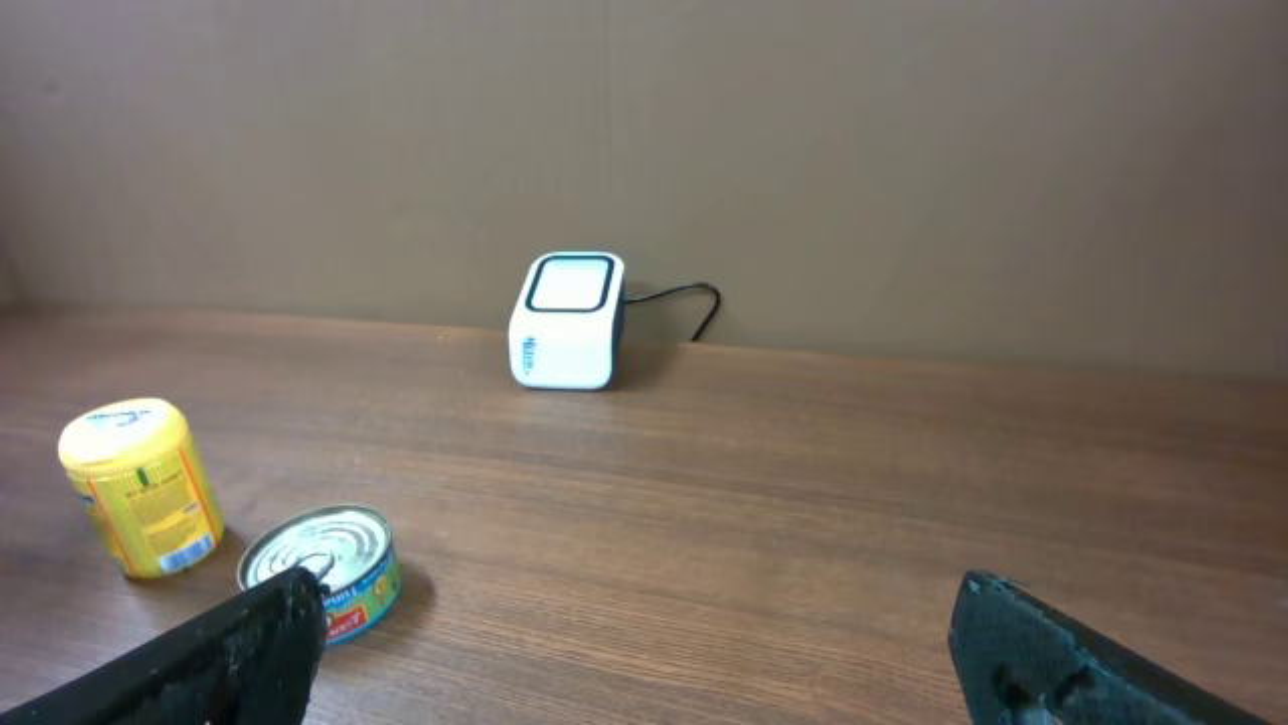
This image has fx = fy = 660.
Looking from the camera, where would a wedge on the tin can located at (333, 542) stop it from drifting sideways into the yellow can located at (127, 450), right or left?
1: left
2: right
1

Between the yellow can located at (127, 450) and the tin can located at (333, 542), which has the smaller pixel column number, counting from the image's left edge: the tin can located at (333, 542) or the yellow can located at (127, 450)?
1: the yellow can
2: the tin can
1

